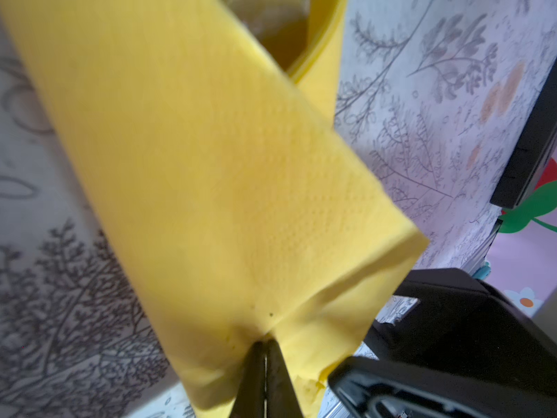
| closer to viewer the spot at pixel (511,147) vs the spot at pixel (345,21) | The spot at pixel (345,21) |
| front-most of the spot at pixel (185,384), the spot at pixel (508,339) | The spot at pixel (185,384) |
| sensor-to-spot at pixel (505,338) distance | 11 centimeters |
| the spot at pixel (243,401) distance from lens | 6 centimeters |
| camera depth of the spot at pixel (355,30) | 8 centimeters |
